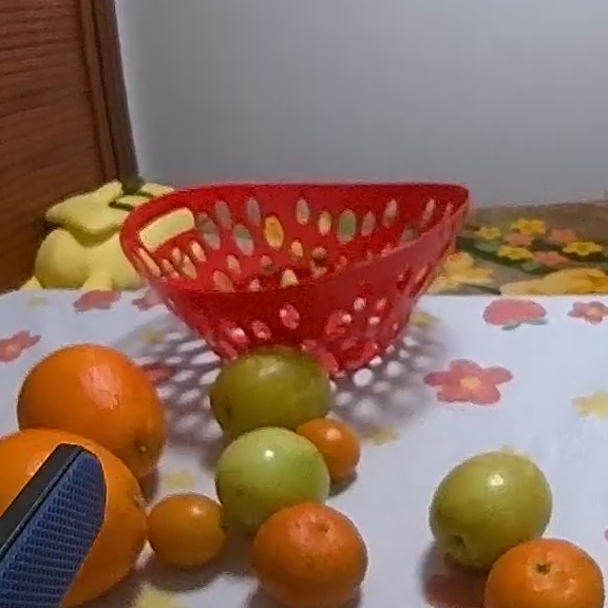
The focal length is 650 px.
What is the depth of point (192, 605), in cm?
24.5
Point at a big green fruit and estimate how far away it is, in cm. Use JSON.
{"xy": [490, 506], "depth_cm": 23.9}
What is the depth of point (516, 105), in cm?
216.7
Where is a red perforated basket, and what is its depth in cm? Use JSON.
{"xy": [302, 296], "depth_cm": 34.9}
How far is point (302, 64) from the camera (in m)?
2.240
